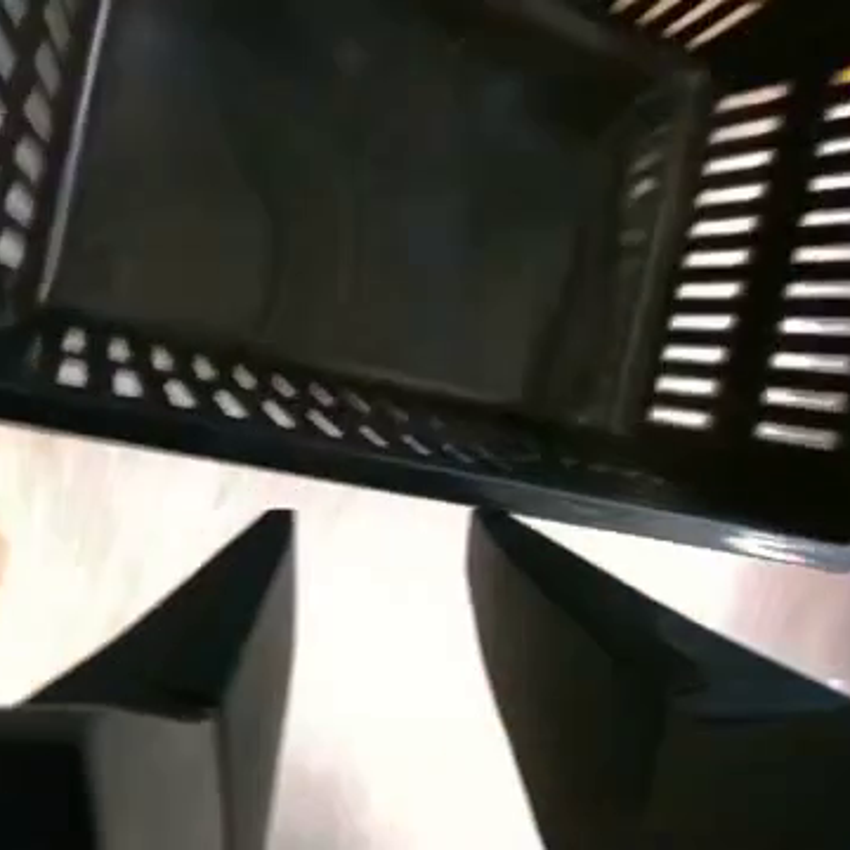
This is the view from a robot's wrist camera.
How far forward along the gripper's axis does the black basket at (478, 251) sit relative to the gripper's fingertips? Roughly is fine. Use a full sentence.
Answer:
The black basket at (478, 251) lies ahead of the gripper tips, along the gripper axis, by 0.08 m.
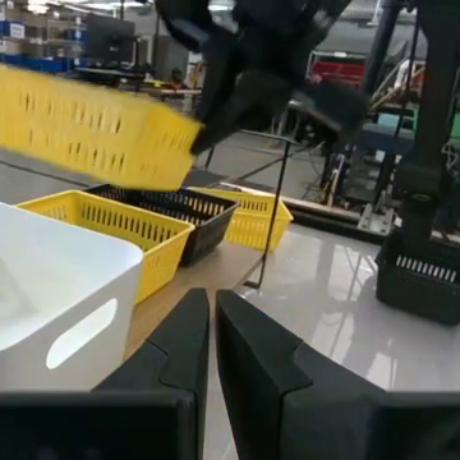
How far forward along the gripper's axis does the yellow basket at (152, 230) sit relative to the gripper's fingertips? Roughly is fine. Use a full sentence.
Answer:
The yellow basket at (152, 230) lies ahead of the gripper tips, along the gripper axis, by 0.34 m.
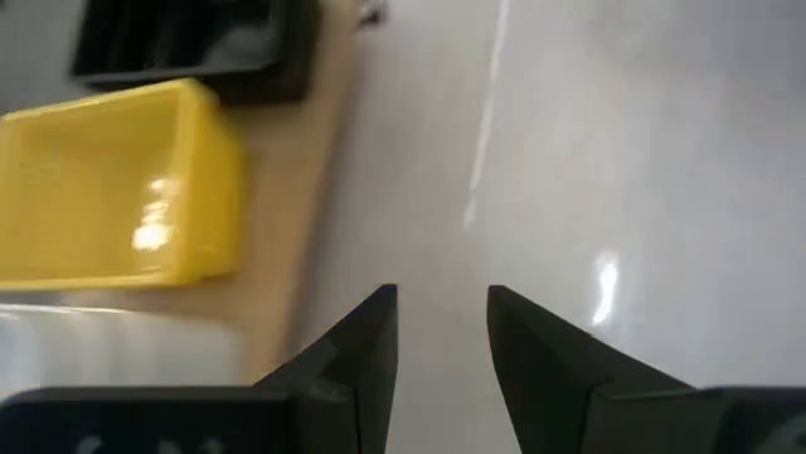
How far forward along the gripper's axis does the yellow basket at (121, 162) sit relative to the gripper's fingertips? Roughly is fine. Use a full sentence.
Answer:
The yellow basket at (121, 162) lies ahead of the gripper tips, along the gripper axis, by 0.21 m.
